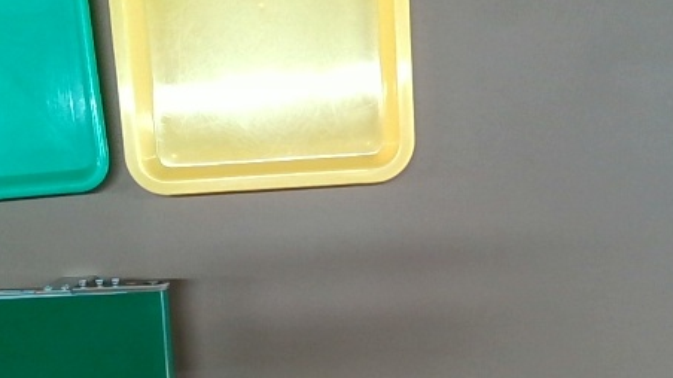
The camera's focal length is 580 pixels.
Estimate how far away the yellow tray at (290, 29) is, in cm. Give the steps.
True size ~ 26.4 cm
Edge pixels: (113, 37), (408, 25)
Size in pixels = sqrt((408 - 113)**2 + (37 - 25)**2) = 295 px
Depth = focal length * true size / size in pixels = 580 * 26.4 / 295 = 51.9 cm
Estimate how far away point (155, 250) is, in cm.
56.2
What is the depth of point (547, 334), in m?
0.577
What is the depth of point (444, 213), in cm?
56.0
